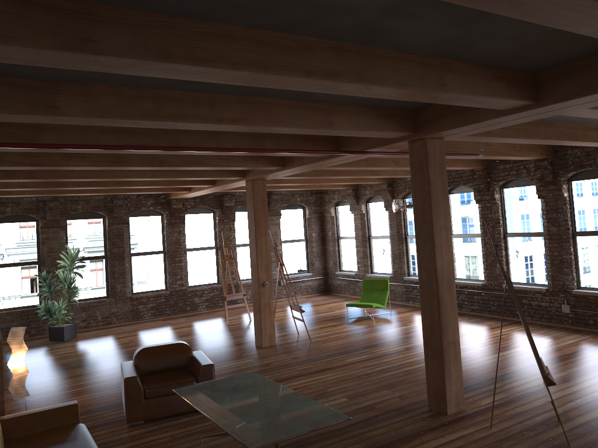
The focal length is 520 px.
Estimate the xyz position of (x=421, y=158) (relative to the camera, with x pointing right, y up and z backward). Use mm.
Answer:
(1397, 475, -5880)

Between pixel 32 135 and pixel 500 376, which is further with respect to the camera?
pixel 500 376

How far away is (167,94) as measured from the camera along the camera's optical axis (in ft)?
14.1

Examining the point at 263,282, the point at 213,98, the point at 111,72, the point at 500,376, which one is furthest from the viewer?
the point at 263,282

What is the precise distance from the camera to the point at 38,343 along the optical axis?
11194 millimetres

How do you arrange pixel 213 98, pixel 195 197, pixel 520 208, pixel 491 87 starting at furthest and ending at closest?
1. pixel 195 197
2. pixel 520 208
3. pixel 213 98
4. pixel 491 87

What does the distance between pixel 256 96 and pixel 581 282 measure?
25.1 ft

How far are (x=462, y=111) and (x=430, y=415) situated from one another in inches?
131

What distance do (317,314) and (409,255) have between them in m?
2.79

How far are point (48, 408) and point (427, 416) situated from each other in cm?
394

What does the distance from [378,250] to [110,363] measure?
7.64m

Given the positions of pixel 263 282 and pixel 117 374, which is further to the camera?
pixel 263 282

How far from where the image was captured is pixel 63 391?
7.51 meters

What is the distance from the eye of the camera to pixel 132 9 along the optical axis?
2.70 meters

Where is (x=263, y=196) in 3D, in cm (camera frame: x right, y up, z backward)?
(-67, 7, -965)

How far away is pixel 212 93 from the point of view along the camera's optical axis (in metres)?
4.48

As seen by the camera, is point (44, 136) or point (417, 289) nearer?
point (44, 136)

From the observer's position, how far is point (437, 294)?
226 inches

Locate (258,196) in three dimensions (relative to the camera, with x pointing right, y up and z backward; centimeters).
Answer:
(-74, 7, -960)

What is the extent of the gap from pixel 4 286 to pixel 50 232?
152cm

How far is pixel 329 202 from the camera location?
51.6ft

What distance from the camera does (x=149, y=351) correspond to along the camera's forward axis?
6691 millimetres

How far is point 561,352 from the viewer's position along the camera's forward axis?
7863 mm
